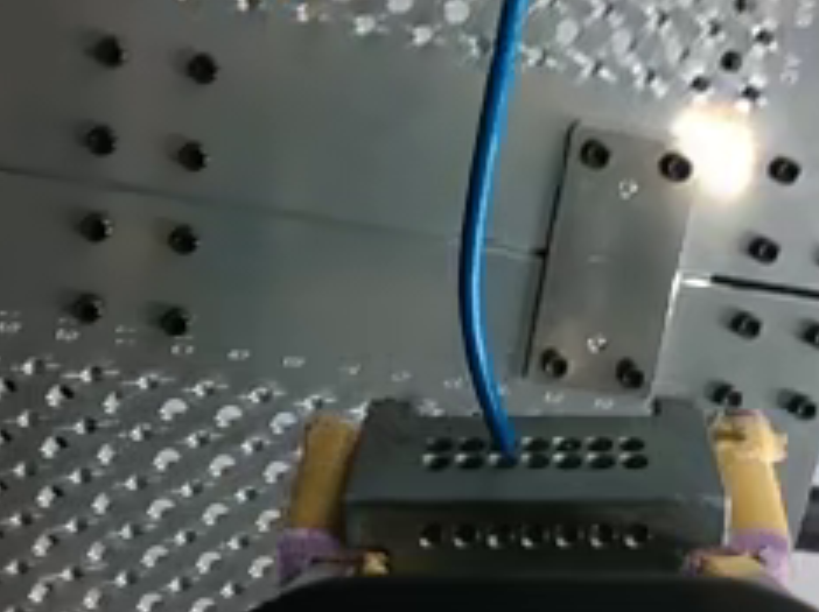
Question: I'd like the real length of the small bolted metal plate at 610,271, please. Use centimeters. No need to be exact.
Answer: 10 centimeters

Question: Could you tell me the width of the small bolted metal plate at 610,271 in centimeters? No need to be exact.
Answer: 5 centimeters

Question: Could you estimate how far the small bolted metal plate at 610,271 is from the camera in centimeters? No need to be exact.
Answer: 39 centimeters

